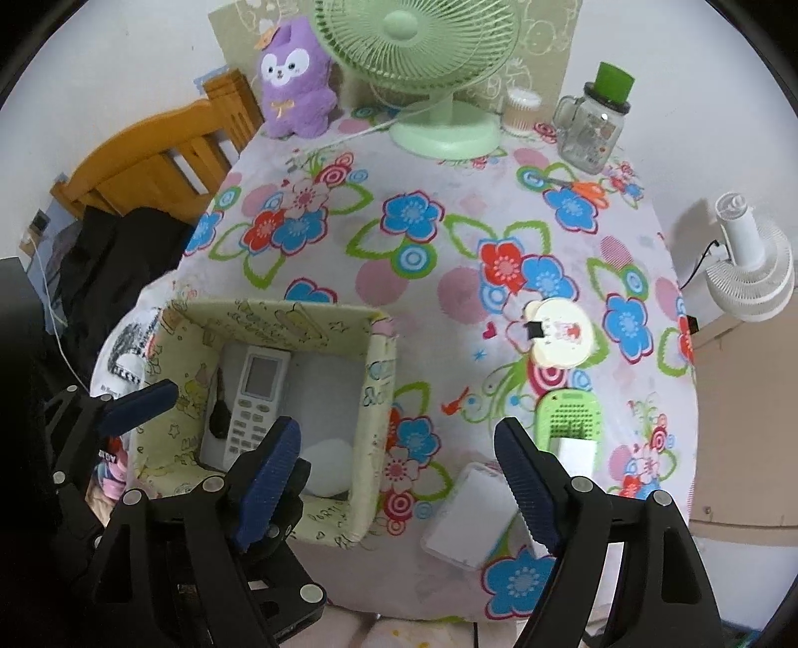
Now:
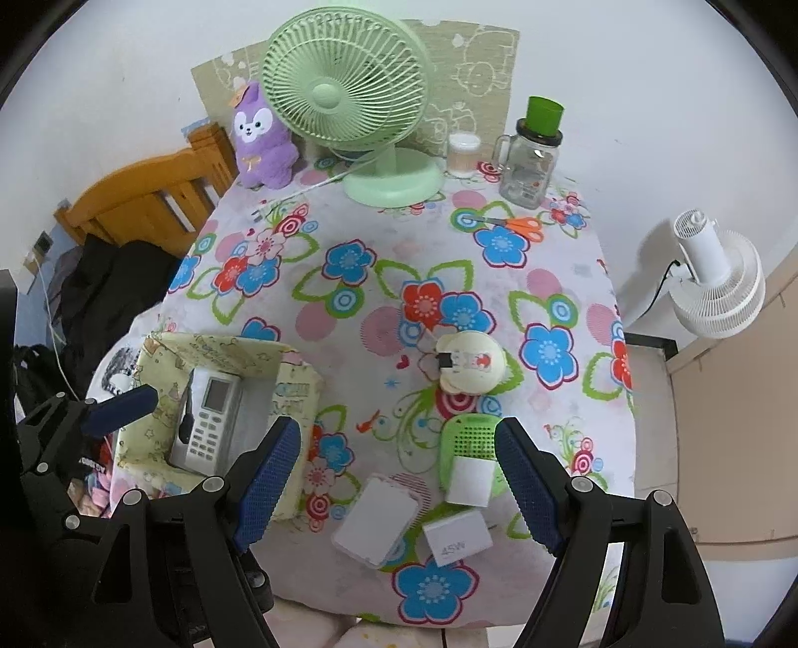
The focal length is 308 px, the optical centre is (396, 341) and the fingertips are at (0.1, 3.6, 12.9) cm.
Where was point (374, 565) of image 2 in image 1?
[471, 565]
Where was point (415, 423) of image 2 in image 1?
[507, 401]
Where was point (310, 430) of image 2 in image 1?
[389, 415]
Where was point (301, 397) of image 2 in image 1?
[390, 377]
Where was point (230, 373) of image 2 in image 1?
[278, 348]
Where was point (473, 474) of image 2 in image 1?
[573, 456]
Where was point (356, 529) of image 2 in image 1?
[454, 530]
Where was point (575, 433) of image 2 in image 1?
[653, 409]
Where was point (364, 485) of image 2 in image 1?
[463, 477]
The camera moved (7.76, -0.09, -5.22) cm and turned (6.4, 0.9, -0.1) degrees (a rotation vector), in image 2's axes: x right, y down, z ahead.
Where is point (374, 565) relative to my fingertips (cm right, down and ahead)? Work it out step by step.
In image 1: (471, 565)
Lens distortion: too large to triangulate
Estimated depth ~ 22.5 cm
Right of the camera ~ -1.9 cm
Down from the camera ~ 20.3 cm
From the fingertips = (right, down, depth) - fingertips = (-1.9, 20.3, 22.5) - (0.1, 3.6, 12.9) = (-2.0, 16.7, 9.6) cm
Between the fingers? no
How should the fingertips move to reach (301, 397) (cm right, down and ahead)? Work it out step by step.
In image 1: (390, 377)
Lens distortion: small
With the camera's turn undone = (390, 377) rotated by (-6.4, -0.9, 0.1) degrees = (385, 412)
Disparity in x = 385 - 301 = 84 px
Pixels from centre = 385 - 396 = -11 px
Depth = (focal length * move right - pixels from centre * move ahead) / disparity = (308 * 7.76 - (-11) * (-5.22)) / 84 = (2390.08 - 57.42) / 84 = 2332.66 / 84 = 27.8 cm
Right of the camera ~ -8.9 cm
Down from the camera ~ 5.3 cm
From the fingertips = (right, down, depth) - fingertips = (-8.9, 5.3, 27.8) - (0.1, 3.6, 12.9) = (-9.0, 1.7, 14.9) cm
Between the fingers? no
